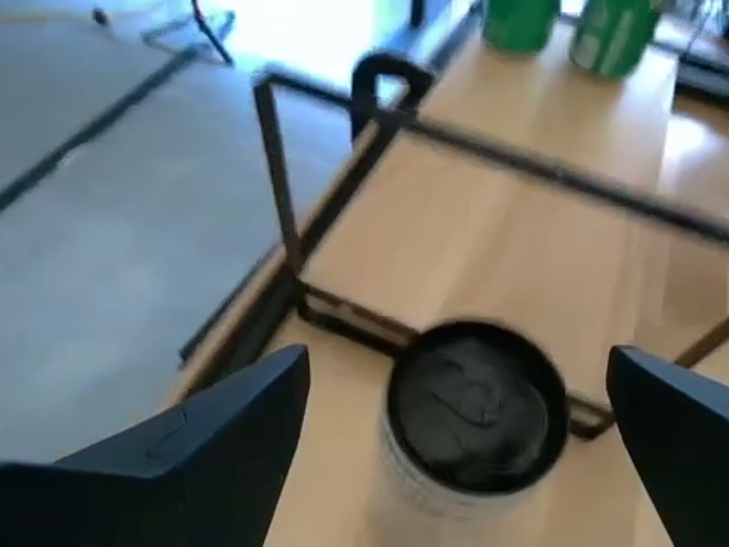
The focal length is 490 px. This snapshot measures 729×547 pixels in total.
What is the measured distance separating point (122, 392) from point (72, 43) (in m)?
1.58

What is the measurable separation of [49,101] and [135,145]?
414 millimetres

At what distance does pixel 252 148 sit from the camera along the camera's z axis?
5.517 feet

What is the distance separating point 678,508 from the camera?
0.255 ft

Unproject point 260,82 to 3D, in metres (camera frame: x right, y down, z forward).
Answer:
(-0.038, -0.071, 0.187)

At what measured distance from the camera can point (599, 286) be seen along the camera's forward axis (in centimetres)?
29.7

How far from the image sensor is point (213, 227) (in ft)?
4.82

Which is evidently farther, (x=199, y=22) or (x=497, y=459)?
(x=199, y=22)

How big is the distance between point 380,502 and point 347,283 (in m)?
0.12

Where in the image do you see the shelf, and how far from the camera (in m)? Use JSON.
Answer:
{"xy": [529, 245], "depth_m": 0.315}

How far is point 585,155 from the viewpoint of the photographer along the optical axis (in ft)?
1.21

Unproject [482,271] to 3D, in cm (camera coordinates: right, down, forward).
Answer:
(7.4, -0.1, 30.3)

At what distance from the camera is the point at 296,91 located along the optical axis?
18.7 cm

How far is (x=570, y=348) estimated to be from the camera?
27.2cm

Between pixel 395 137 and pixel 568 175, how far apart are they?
237 millimetres

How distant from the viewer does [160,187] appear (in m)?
1.56

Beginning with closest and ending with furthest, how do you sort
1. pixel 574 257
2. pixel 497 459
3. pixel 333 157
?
pixel 497 459 < pixel 574 257 < pixel 333 157

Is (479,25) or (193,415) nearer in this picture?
(193,415)
